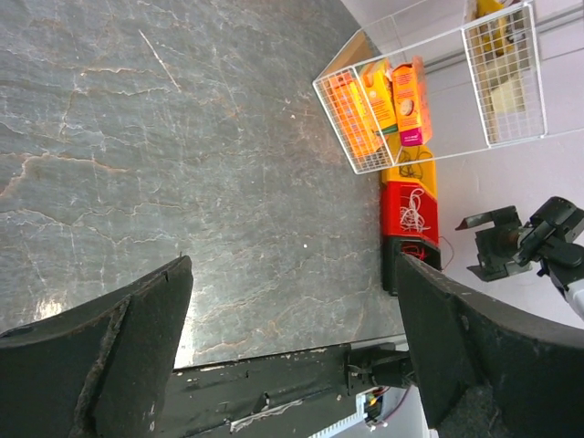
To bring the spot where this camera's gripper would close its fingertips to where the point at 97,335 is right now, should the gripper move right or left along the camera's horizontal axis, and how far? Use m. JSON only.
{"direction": "left", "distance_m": 0.042}

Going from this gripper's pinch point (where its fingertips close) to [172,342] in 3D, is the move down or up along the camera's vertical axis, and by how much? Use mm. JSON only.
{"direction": "down", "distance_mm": 24}

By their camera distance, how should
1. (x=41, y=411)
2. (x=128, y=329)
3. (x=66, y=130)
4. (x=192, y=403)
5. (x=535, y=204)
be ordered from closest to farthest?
(x=41, y=411), (x=128, y=329), (x=66, y=130), (x=192, y=403), (x=535, y=204)

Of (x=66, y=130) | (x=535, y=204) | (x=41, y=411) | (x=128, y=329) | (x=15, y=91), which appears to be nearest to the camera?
(x=41, y=411)

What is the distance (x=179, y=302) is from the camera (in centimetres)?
13.3

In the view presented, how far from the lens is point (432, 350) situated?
10.8 cm

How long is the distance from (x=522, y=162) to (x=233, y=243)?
29.76 inches

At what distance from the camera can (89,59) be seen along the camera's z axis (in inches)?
12.43

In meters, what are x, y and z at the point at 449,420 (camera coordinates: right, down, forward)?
(0.042, 0.055, 0.097)

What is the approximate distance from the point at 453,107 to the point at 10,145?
983 millimetres

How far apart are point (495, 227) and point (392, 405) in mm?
406

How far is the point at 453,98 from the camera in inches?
38.28

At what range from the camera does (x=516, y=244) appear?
23.54 inches

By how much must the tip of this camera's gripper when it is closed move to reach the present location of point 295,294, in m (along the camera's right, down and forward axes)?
(-0.001, 0.086, 0.358)

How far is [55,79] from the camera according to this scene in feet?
0.954

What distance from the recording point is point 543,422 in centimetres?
6.4

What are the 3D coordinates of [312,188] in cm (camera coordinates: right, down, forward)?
(2.4, -5.1, 57.8)

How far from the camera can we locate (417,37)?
2.850 ft

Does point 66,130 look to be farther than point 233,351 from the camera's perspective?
No

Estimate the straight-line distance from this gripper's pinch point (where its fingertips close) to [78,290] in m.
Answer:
0.224

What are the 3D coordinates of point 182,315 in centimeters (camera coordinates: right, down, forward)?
(-4.4, 3.7, 13.8)

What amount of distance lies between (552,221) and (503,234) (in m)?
0.085

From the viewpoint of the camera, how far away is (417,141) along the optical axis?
639 millimetres

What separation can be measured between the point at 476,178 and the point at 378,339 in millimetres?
492

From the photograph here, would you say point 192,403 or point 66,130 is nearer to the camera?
point 66,130

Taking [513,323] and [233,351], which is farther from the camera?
[233,351]

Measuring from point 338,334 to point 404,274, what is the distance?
0.479 meters
